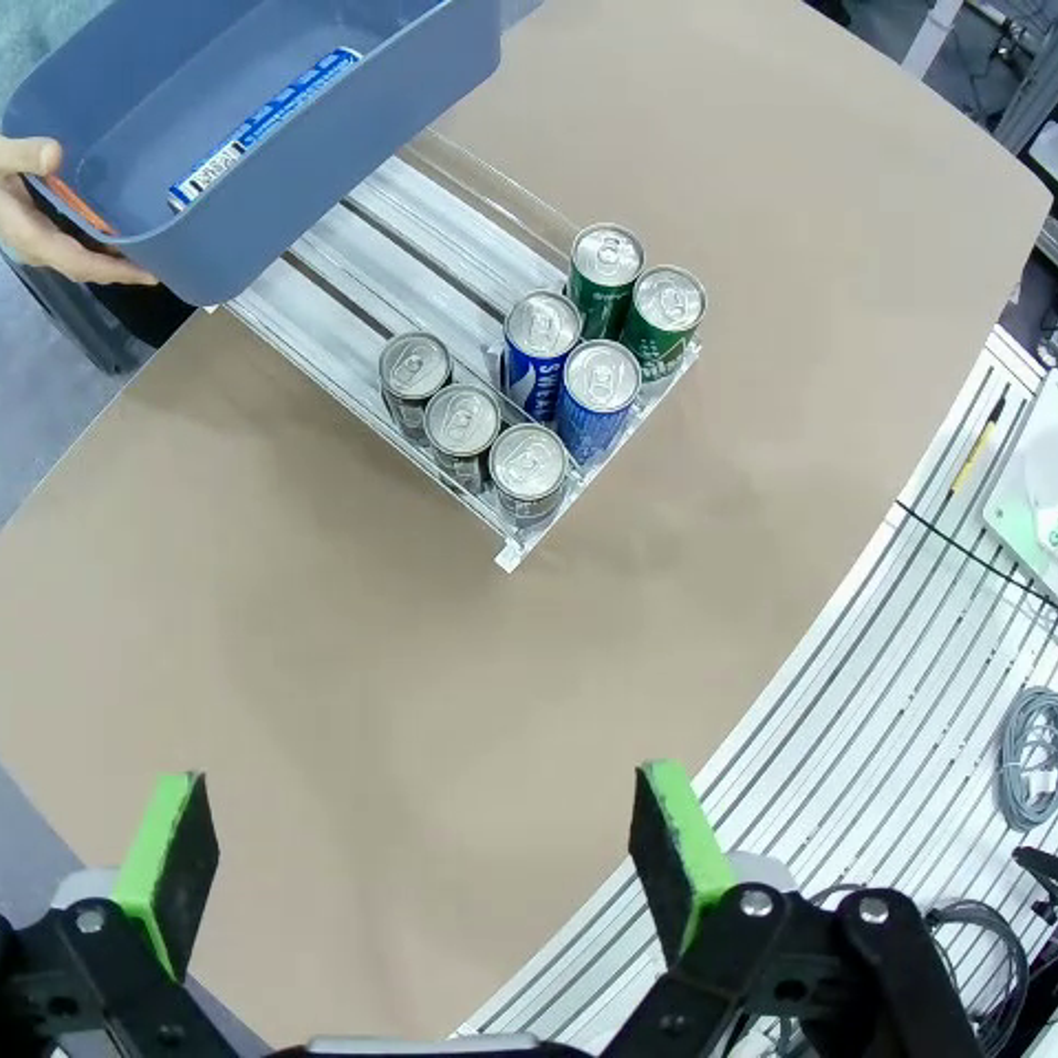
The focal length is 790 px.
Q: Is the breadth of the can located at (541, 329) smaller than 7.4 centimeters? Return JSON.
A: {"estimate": true}
